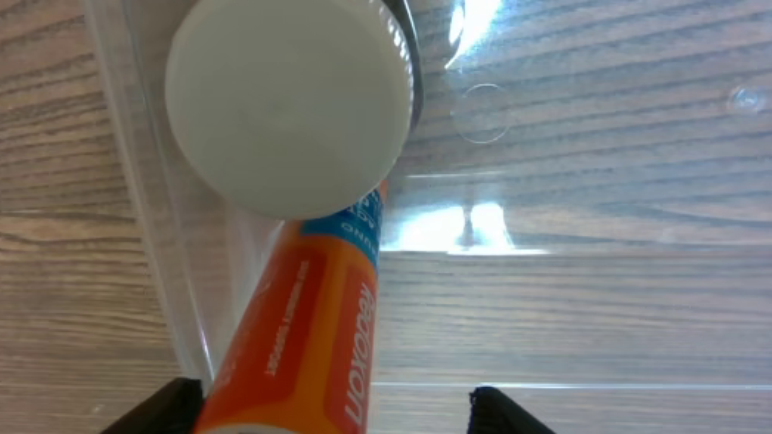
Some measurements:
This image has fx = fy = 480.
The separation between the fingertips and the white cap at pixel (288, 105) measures 6 cm.
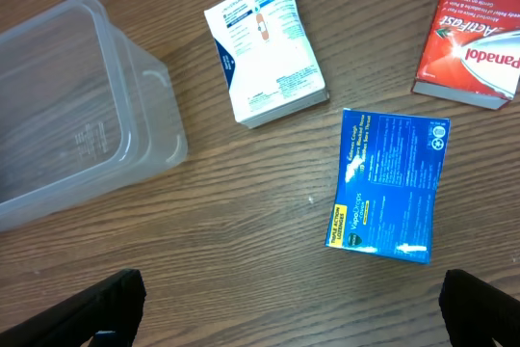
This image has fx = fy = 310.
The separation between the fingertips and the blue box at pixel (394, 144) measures 18 cm.
